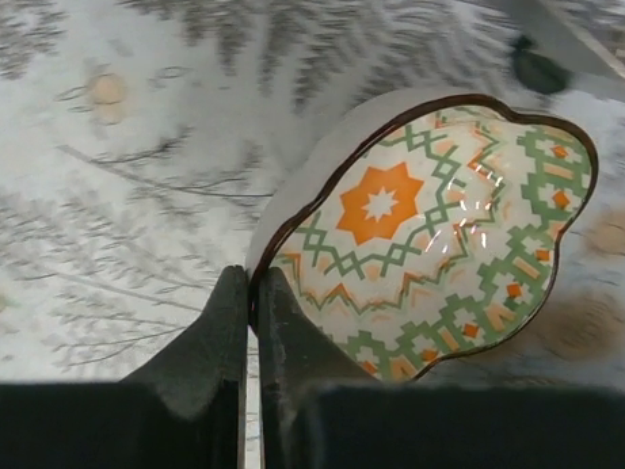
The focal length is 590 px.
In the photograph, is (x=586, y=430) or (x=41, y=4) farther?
(x=41, y=4)

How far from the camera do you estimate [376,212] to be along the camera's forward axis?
0.170m

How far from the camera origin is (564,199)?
17.2 centimetres

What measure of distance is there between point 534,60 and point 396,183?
0.066 meters

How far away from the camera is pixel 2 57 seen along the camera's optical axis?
0.175 metres

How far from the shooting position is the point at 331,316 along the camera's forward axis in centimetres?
17.0

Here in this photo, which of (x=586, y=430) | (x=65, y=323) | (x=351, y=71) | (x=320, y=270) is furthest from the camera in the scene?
(x=65, y=323)

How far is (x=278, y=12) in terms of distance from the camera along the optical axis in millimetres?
179

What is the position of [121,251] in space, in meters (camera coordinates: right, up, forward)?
(-0.068, -0.006, 0.204)

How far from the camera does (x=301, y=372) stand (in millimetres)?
82

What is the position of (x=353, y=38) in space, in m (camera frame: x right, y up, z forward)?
(0.012, 0.062, 0.184)

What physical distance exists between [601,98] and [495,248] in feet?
0.212

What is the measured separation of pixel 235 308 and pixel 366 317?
7.3 cm

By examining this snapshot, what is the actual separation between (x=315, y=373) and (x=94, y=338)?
0.522ft

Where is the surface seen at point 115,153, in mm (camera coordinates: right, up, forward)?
(-66, 27, 191)

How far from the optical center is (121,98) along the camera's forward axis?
7.24 inches

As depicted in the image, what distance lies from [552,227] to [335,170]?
73mm

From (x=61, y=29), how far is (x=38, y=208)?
62 millimetres

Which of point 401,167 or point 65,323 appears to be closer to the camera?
point 401,167

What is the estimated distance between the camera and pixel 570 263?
0.221 metres

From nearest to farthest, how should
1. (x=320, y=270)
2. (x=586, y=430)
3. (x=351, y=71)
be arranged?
(x=586, y=430) → (x=320, y=270) → (x=351, y=71)

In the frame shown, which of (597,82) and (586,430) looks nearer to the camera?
(586,430)

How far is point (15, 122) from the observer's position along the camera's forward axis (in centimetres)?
18.4
